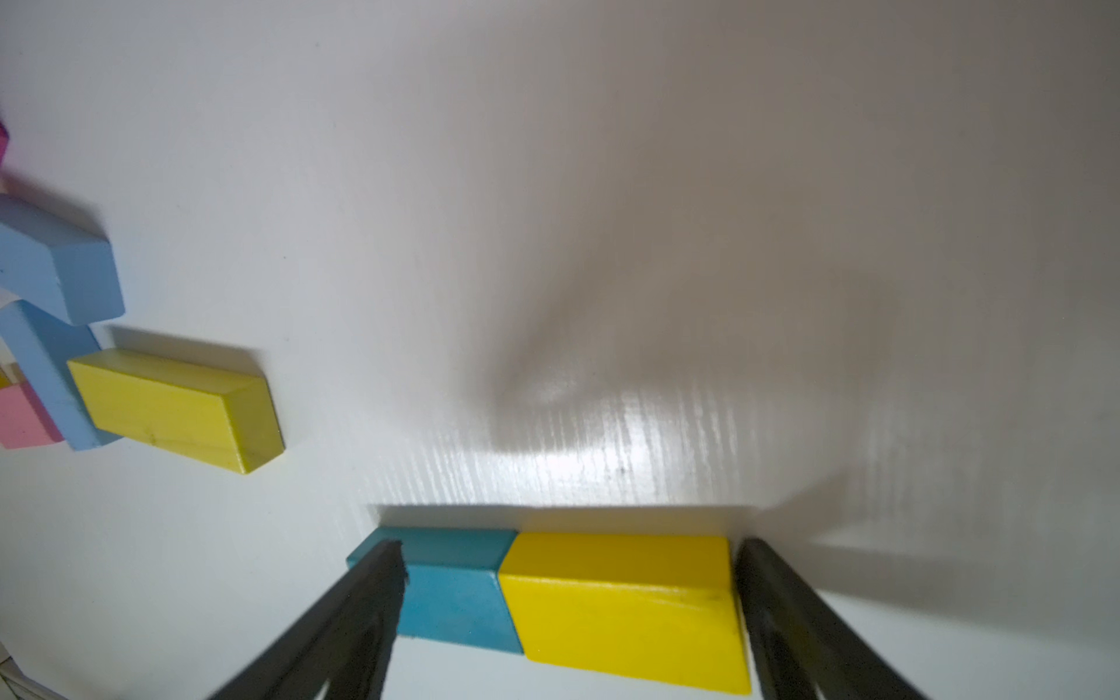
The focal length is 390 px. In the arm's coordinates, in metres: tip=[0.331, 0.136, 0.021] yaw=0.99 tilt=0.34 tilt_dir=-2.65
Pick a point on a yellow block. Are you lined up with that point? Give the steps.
Yellow block: pixel (623, 612)
Where the gripper would land: (573, 547)
Offset right in the picture ≈ 0.014 m
Offset up in the picture ≈ -0.009 m
Picture right, in the arm's axes = (cos(yaw), sin(yaw)) = (cos(0.99), sin(0.99)) = (0.549, 0.836)
Picture up, in the arm's axes = (-sin(yaw), cos(yaw)) = (-0.836, 0.549)
Move = offset right × picture right + offset up × picture up = 0.014 × (0.549, 0.836) + (-0.009) × (-0.836, 0.549) = (0.015, 0.007) m
New position = tip + move = (0.331, 0.136) + (0.015, 0.007) = (0.346, 0.143) m
Length of the move = √(0.015² + 0.007²) = 0.017 m
Lined up (within 0.02 m)? 0.017 < 0.02, so yes
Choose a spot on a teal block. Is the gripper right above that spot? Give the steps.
Teal block: pixel (455, 599)
Where the gripper would land: (573, 547)
Offset right in the picture ≈ -0.034 m
Offset up in the picture ≈ -0.022 m
Picture right, in the arm's axes = (cos(yaw), sin(yaw)) = (cos(0.99), sin(0.99)) = (0.549, 0.836)
Picture up, in the arm's axes = (-sin(yaw), cos(yaw)) = (-0.836, 0.549)
Move = offset right × picture right + offset up × picture up = -0.034 × (0.549, 0.836) + (-0.022) × (-0.836, 0.549) = (0.000, -0.041) m
New position = tip + move = (0.331, 0.136) + (0.000, -0.041) = (0.331, 0.095) m
Length of the move = √(0.000² + (-0.041)²) = 0.041 m
Lined up (within 0.02 m)? 0.041 ≥ 0.02, so no
